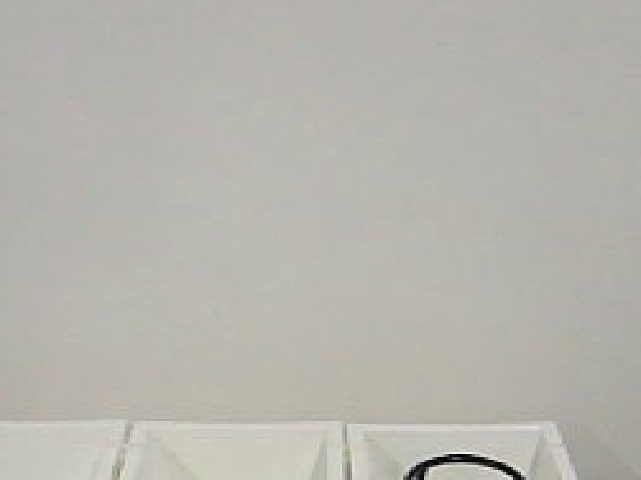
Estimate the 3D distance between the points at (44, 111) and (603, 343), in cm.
44.8
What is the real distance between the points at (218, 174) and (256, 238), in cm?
5.6
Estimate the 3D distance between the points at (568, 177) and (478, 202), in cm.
6.7
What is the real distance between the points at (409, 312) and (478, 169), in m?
0.120
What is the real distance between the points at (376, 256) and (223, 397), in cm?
16.5
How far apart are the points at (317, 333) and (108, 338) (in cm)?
16.0
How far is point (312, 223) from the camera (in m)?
0.926
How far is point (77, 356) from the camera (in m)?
0.964
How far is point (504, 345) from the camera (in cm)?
96.5
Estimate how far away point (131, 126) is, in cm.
89.3
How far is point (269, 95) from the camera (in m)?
0.887
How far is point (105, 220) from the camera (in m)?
0.923
